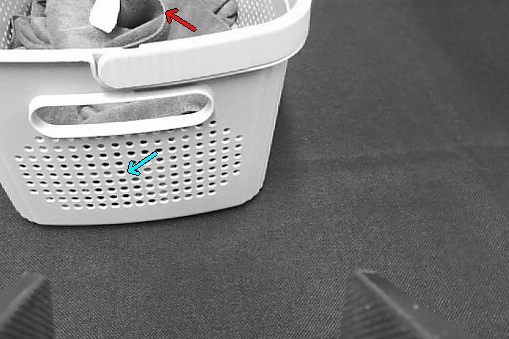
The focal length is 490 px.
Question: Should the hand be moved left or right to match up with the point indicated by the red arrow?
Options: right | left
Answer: left

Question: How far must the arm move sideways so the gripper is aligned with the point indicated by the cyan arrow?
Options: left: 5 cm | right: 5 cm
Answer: left: 5 cm

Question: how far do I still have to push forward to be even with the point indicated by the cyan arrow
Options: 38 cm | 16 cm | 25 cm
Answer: 25 cm

